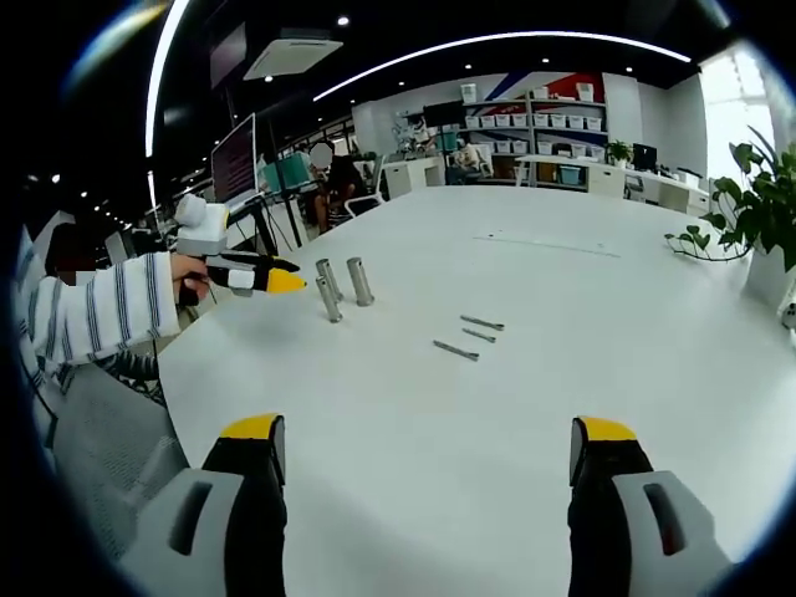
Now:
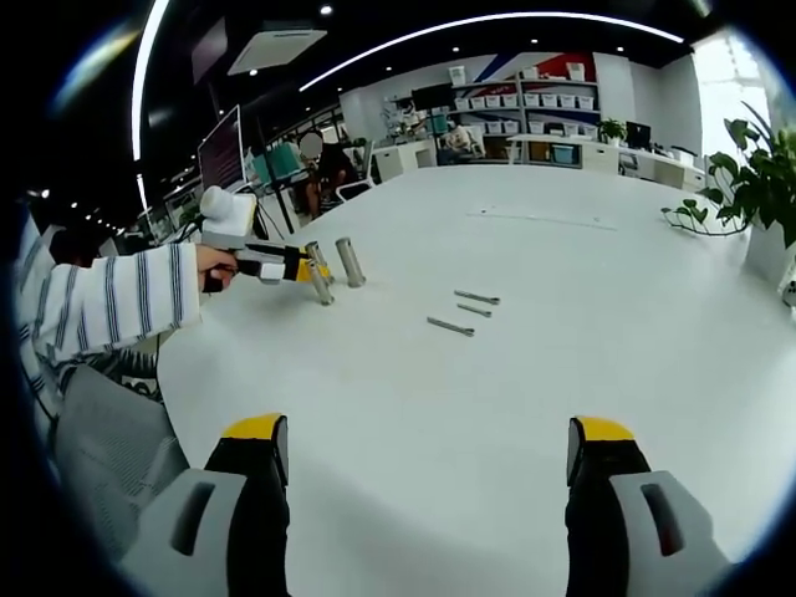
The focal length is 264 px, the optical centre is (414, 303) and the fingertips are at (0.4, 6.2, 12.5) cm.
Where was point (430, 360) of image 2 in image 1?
[436, 381]
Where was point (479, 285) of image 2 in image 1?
[484, 308]
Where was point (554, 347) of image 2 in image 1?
[555, 372]
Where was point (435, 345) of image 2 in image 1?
[440, 367]
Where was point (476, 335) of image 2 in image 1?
[481, 359]
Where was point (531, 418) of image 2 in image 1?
[532, 438]
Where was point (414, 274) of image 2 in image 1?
[422, 296]
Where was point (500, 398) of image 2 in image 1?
[503, 419]
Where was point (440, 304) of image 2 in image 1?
[447, 327]
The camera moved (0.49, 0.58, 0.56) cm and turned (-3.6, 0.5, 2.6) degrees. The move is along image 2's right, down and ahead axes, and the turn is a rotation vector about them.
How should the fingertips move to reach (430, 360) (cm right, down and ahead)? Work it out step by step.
In image 1: (436, 381)
Lens distortion: small
With the camera's turn undone = (436, 381) rotated by (3.6, -0.5, -2.6) degrees = (436, 362)
Parallax in x = 436 − 430 = 6 px, too small to triangulate
Estimated depth ≈ 22.0 cm
Right of the camera = (x − centre x) × depth ÷ focal length = (430 − 414) × 22.0 ÷ 264 = 1.3 cm
Down from the camera = (y − centre y) × depth ÷ focal length = (360 − 303) × 22.0 ÷ 264 = 4.8 cm
From the fingertips = (right, down, depth) − fingertips = (1.3, 4.8, 22.0) − (0.4, 6.2, 12.5) = (0.9, -1.4, 9.5) cm
Would closing now pinch that exact spot? no
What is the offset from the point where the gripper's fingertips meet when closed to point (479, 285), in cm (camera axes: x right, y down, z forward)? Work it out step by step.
In image 1: (484, 308)
Lens distortion: small
With the camera's turn undone = (484, 308) rotated by (3.6, -0.5, -2.6) degrees = (481, 288)
Parallax in y = 288 − 285 = 3 px, too small to triangulate
Estimated depth ≈ 29.0 cm
Right of the camera ≈ 7.3 cm
Down from the camera ≈ -2.1 cm
From the fingertips = (right, down, depth) − fingertips = (7.3, -2.1, 29.0) − (0.4, 6.2, 12.5) = (6.9, -8.3, 16.5) cm
Would closing now pinch that exact spot? no
